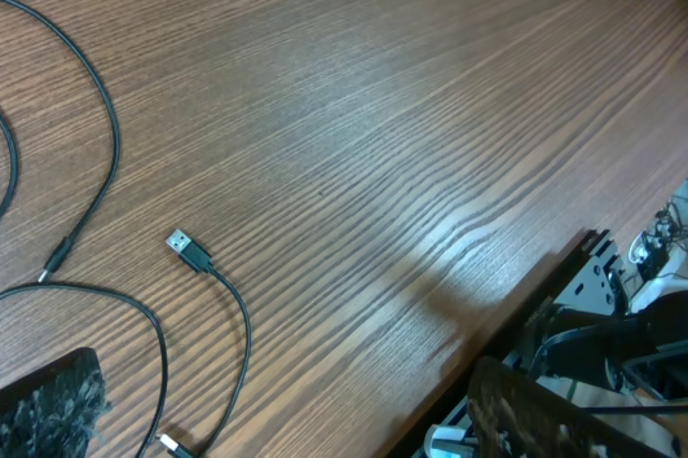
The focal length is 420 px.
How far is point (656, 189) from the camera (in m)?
0.53
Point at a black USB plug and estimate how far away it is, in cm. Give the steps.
Pixel: (192, 252)
Endpoints: (171, 237), (210, 269)
Size in pixels = √((210 − 171)² + (269 − 237)²) = 50 px
Real size ≈ 3.2 cm
Depth = focal length × real size ÷ size in pixels = 420 × 3.2 ÷ 50 = 26.9 cm
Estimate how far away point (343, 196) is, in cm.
32.8
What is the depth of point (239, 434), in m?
0.29
